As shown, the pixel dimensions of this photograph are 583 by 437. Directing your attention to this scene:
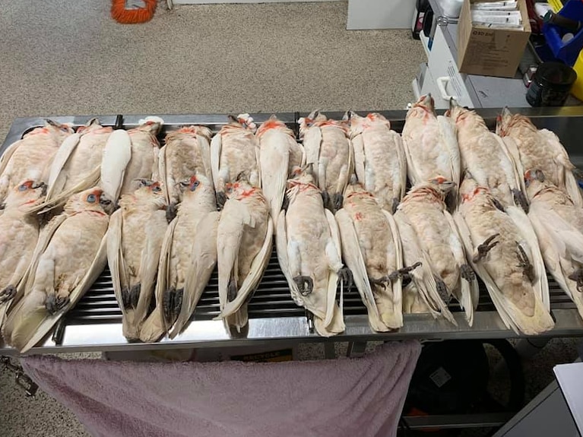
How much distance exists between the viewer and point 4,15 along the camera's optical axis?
340cm

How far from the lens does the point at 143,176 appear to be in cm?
125

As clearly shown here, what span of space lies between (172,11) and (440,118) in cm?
289

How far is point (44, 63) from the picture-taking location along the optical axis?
3063mm

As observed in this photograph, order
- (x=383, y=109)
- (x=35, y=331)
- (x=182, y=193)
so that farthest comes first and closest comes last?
1. (x=383, y=109)
2. (x=182, y=193)
3. (x=35, y=331)

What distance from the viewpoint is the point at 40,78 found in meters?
2.96

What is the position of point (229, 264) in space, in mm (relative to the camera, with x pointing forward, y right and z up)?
(1021, -143, -105)

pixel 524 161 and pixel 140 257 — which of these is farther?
pixel 524 161

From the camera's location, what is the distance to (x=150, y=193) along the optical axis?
117 centimetres

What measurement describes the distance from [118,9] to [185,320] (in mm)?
3172

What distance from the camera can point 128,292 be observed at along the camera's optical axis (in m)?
1.02

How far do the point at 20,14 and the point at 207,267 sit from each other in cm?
345

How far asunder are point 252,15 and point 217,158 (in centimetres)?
263

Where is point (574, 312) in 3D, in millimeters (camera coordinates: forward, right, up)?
(1020, 654, -218)

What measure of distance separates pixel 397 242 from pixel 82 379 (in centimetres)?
84

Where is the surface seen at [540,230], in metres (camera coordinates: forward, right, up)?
(1.12, 0.63, -0.03)

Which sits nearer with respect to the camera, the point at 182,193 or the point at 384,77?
the point at 182,193

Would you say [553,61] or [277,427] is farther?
[553,61]

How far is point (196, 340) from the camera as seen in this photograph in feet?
3.24

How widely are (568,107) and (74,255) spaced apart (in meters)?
1.62

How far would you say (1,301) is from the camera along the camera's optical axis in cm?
98

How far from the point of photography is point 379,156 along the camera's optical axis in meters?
1.26

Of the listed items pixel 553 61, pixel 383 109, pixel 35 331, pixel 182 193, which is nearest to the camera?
pixel 35 331
